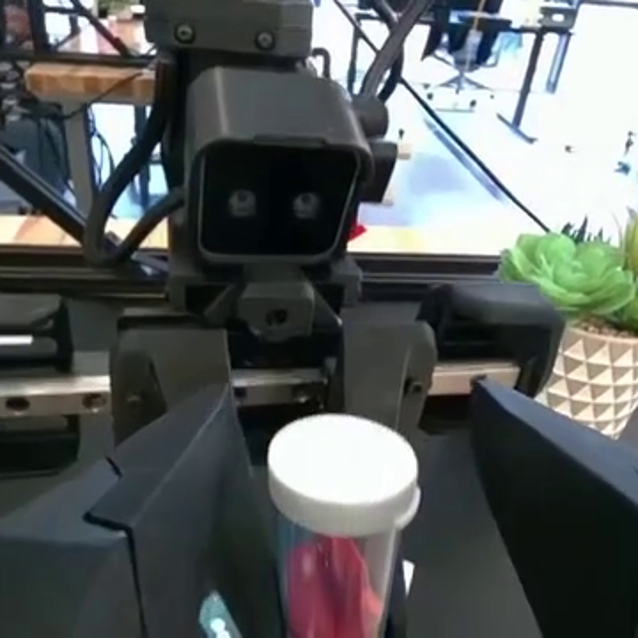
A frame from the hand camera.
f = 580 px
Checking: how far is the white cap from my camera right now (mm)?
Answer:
99
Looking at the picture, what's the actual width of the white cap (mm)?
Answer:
25
